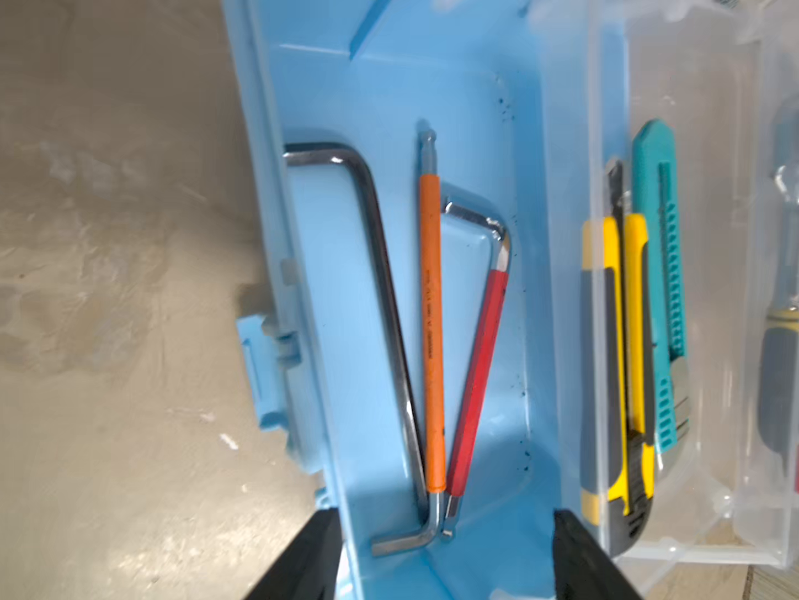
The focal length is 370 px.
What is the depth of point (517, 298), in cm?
23.6
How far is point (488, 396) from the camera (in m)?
0.24
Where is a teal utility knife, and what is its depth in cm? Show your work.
Position in the image: (653, 194)
Edges: (650, 121), (669, 449)
Apparent span = sqrt((669 - 650)^2 + (449 - 121)^2) = 329 px
Real span: about 14.3 cm
Depth = focal length * real span / apparent span = 370 * 14.3 / 329 = 16.1 cm
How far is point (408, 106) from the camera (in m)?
0.19
